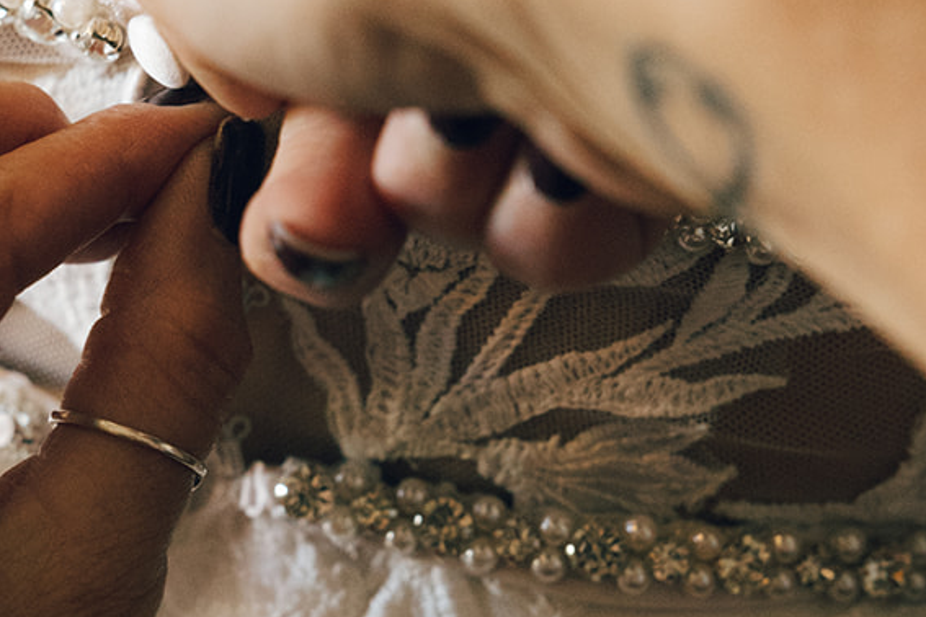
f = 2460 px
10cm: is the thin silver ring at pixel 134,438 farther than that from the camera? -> Yes
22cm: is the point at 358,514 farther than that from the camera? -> Yes
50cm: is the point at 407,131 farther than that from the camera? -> No
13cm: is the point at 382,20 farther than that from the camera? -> Yes
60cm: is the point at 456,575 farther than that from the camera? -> No
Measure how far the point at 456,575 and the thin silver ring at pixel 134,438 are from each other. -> The vector from the point at 456,575 to the thin silver ring at pixel 134,438 has a length of 0.066m.
